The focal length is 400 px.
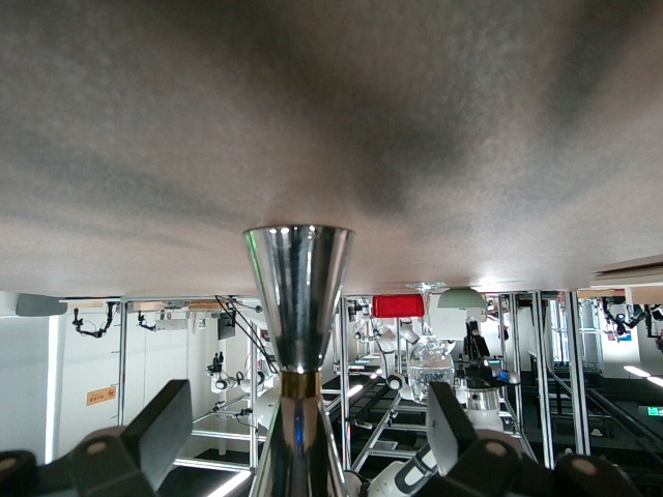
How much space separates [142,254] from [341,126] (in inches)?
6.45

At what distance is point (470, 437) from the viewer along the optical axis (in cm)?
11.5

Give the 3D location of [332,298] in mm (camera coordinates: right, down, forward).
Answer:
(-1, 16, 141)

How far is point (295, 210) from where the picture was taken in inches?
4.24

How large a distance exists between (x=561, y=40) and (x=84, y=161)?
7.0 centimetres

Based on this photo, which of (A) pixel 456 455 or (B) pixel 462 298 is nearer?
(A) pixel 456 455

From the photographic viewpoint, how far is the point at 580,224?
0.138 meters

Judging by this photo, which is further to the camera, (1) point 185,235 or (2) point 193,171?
(1) point 185,235

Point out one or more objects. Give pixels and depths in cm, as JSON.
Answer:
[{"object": "steel jigger", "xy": [297, 300], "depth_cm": 13.4}]

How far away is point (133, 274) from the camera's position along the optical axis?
34.1 cm

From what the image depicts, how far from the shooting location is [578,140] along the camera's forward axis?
63mm

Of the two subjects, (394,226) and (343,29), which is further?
(394,226)

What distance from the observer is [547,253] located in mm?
237

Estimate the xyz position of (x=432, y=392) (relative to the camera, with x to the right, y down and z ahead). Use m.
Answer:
(0.035, 0.050, 0.142)

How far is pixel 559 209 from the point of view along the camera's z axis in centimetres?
11.4

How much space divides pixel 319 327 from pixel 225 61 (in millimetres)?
108

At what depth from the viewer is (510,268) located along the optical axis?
37.5 centimetres

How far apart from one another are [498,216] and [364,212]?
0.141ft
